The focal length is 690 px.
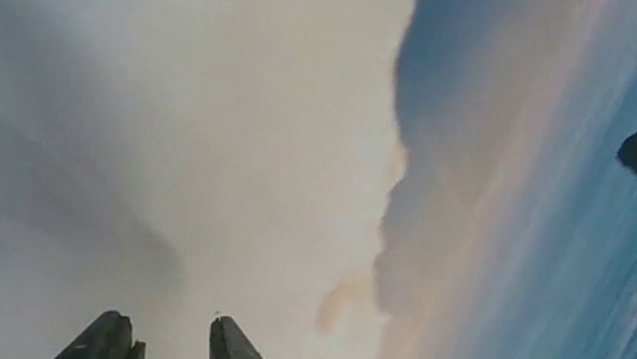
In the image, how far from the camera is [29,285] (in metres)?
0.156

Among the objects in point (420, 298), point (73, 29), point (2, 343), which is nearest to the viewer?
point (73, 29)

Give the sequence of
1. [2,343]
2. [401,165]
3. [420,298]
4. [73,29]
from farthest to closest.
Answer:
1. [420,298]
2. [401,165]
3. [2,343]
4. [73,29]

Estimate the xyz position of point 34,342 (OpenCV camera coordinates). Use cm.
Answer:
(-7.2, 4.2, 16.3)

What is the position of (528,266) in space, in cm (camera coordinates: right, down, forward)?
(5.8, 2.5, 20.4)

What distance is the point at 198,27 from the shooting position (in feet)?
0.490

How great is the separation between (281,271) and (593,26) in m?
0.102

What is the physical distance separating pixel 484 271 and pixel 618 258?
0.128 feet

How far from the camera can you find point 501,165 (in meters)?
0.200

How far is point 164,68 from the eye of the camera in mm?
149

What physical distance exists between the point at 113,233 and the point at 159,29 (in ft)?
0.161

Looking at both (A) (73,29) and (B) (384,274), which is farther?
(B) (384,274)

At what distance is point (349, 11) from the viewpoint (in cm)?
16.3

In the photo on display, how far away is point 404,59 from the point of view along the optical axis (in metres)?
0.175

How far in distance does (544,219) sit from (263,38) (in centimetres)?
9.5

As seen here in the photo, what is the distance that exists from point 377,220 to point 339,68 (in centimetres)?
4.5

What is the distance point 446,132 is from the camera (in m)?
0.189

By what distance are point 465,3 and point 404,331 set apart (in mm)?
96

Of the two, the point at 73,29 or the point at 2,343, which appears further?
the point at 2,343

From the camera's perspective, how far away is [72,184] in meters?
0.150

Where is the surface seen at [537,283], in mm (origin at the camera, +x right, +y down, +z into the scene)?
(61, 30, 206)

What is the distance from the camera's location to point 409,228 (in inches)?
7.76

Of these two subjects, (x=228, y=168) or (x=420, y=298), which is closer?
(x=228, y=168)
